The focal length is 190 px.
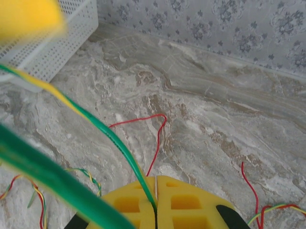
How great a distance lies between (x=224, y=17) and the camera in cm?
39.3

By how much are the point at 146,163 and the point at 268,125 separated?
9.51 inches

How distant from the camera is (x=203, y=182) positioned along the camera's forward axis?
319 mm

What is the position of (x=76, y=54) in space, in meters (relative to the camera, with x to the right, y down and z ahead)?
(-0.218, -0.170, 0.523)

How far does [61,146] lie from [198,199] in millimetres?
385

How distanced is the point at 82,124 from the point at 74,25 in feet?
0.809

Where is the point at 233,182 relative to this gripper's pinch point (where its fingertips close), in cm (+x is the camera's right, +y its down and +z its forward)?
(13.3, 7.9, 22.0)

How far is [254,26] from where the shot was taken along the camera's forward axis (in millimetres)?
376

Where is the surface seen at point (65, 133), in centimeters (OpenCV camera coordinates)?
(-19.2, 4.1, 40.4)

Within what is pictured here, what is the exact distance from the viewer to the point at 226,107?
38.2 centimetres

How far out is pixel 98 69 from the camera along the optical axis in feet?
1.588

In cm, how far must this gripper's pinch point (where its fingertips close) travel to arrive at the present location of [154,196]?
2.5

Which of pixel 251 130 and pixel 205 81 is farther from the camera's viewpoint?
pixel 205 81

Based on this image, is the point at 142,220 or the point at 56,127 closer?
the point at 142,220

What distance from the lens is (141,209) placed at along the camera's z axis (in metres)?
0.063

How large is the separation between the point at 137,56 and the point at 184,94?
17.3 cm

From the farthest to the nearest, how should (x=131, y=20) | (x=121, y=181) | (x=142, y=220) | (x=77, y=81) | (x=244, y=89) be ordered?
(x=131, y=20)
(x=77, y=81)
(x=244, y=89)
(x=121, y=181)
(x=142, y=220)

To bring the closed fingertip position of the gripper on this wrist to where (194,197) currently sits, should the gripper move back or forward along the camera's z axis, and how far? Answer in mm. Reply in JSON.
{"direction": "back", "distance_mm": 23}

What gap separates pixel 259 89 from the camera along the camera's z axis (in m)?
0.392

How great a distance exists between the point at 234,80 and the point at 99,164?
1.101 feet

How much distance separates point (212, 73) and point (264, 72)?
11.2cm

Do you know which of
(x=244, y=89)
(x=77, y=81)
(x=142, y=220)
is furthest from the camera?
(x=77, y=81)

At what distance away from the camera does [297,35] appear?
0.350m

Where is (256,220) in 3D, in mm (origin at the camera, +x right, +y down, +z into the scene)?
(157, 162, 282)

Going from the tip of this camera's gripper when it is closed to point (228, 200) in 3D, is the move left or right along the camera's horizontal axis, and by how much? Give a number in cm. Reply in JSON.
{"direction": "right", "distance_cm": 12.0}

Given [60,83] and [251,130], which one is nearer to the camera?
[251,130]

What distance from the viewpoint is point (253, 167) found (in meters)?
0.320
